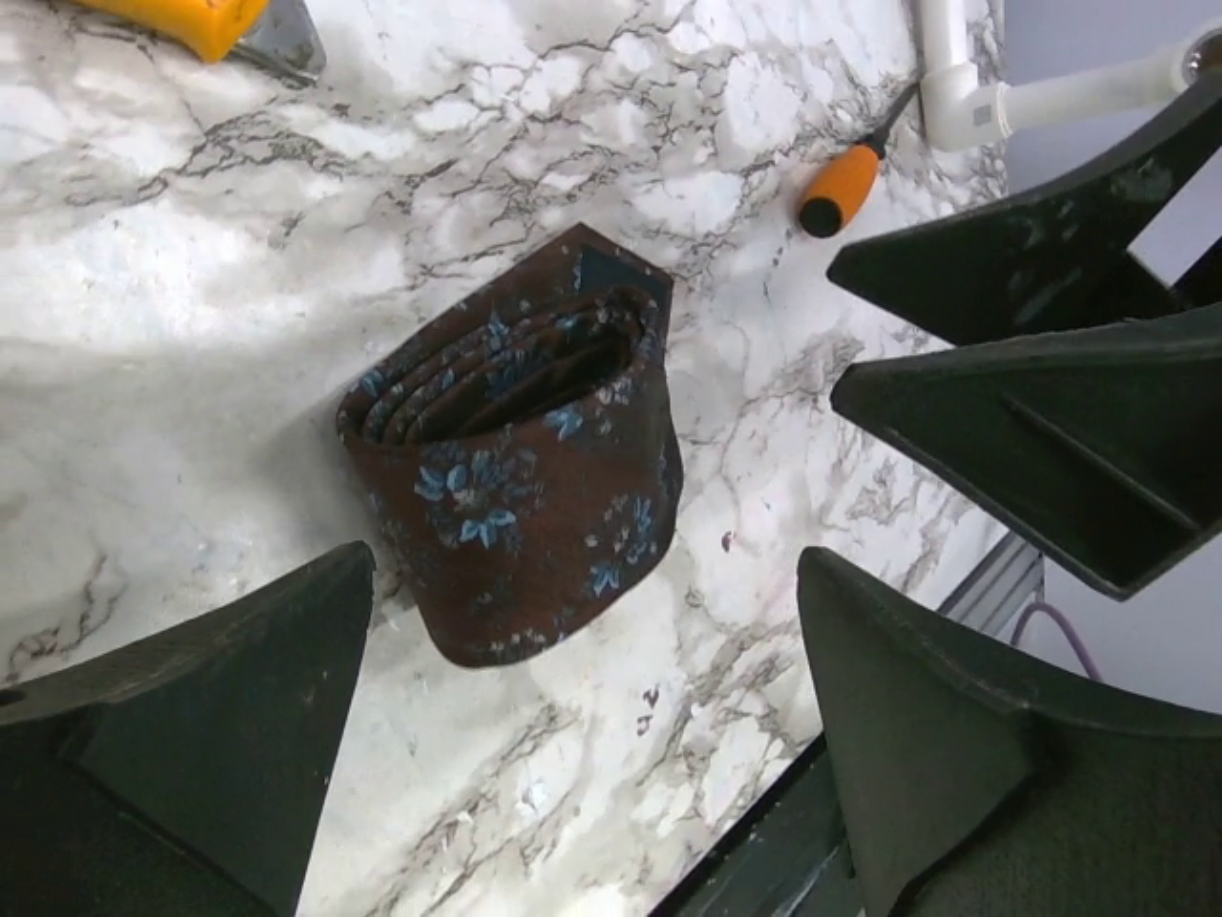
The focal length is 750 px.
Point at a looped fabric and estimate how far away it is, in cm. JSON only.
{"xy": [510, 440], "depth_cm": 17.1}
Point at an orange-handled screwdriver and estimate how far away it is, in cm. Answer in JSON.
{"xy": [837, 191], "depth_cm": 36.5}
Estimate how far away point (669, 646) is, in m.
0.320
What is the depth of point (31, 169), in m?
0.154
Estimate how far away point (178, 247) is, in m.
0.174
